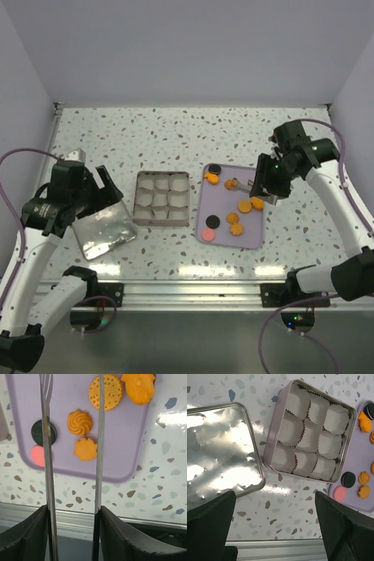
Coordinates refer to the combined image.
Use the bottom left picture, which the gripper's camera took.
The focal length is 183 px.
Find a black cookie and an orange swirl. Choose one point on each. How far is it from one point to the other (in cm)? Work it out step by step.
Black cookie: at (37, 431), depth ≈ 31.6 cm
Orange swirl: at (79, 422), depth ≈ 28.3 cm
Difference across the image ≈ 7.2 cm
Depth difference = 31.6 − 28.3 = 3.3 cm
Distance = √(difference across the image² + depth difference²) = √(7.2² + 3.3²) = 7.9 cm
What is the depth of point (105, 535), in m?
0.115
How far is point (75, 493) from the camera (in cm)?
39.2
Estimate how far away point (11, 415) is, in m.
0.328
